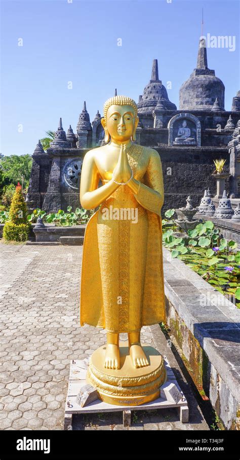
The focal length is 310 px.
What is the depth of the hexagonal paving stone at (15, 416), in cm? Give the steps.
Endpoints: (8, 417), (22, 412)
Physical span ≈ 11.6 cm
Apparent span = √((22 − 8)² + (417 − 412)²) = 15 px
Distance from the camera = focal length × physical span ÷ apparent span = 310 × 11.6 ÷ 15 = 239.7 cm
